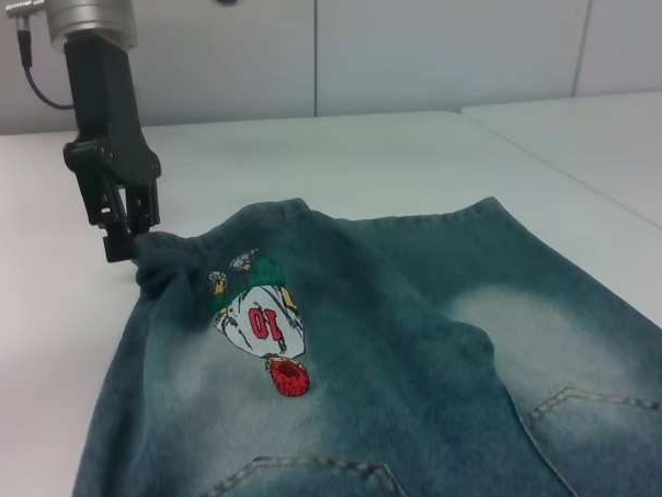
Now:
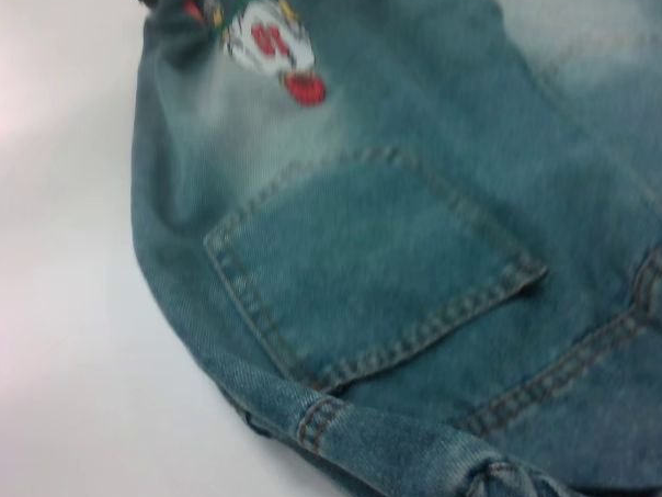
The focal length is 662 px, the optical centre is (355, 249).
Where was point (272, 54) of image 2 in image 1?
[264, 337]
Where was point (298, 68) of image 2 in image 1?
[287, 356]
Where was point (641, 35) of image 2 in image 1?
[626, 398]
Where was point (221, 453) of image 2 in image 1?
out of view
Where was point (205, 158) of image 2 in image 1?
[169, 434]
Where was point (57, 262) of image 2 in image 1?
out of view
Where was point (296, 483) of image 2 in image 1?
out of view
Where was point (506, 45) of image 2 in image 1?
[495, 381]
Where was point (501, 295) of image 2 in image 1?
out of view
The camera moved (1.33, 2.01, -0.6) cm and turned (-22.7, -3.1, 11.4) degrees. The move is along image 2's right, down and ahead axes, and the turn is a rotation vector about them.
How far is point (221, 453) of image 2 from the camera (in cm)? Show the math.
Match in image 1: out of view, so can't triangulate
Depth ≈ 25.7 cm
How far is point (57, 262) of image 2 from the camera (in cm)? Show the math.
Match in image 1: out of view, so can't triangulate
Depth ≈ 33.8 cm
